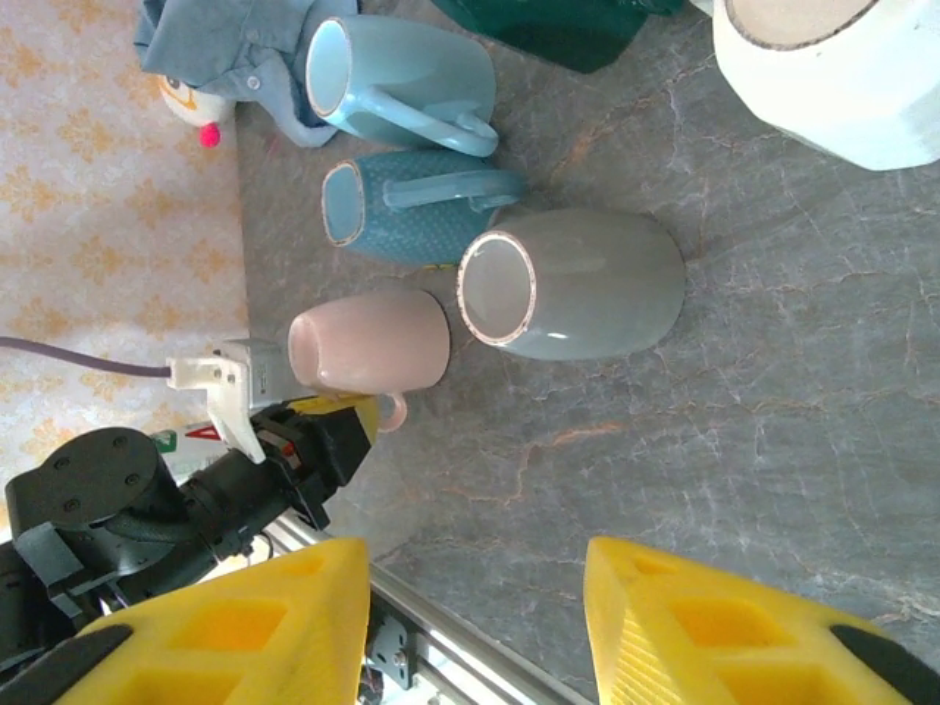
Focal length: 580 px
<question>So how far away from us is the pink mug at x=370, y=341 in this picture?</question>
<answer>16.2in</answer>
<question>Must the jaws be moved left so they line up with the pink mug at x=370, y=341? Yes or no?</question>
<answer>Yes</answer>
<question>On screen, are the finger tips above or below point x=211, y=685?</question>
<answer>Above</answer>
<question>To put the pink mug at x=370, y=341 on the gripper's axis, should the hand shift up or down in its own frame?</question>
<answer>Down</answer>
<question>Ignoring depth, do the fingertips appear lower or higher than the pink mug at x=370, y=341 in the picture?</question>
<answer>Lower</answer>
